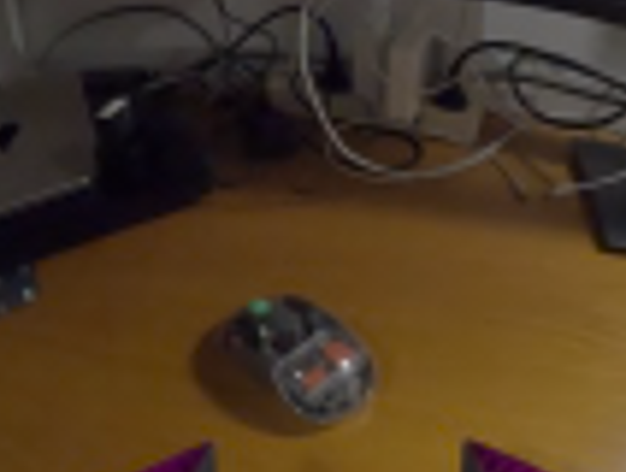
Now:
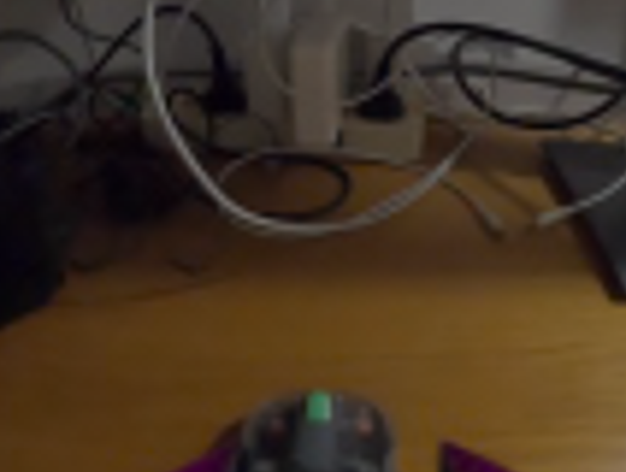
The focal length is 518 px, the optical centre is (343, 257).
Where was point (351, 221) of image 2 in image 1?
[424, 172]
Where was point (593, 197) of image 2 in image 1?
[600, 180]
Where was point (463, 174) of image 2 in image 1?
[506, 155]
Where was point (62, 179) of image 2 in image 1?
[201, 126]
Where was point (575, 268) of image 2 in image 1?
[575, 226]
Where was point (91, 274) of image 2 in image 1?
[230, 189]
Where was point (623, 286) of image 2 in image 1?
[606, 241]
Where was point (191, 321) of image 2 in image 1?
[303, 224]
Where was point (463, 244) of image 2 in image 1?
[496, 200]
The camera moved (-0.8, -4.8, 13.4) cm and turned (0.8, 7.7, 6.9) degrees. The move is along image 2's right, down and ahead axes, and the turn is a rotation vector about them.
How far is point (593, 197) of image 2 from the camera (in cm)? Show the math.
Same point in image 1: (600, 180)
Lens distortion: too large to triangulate
Depth ≈ 34.0 cm
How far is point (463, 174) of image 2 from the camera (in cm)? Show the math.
Same point in image 1: (506, 155)
Lens distortion: too large to triangulate
Depth ≈ 39.1 cm
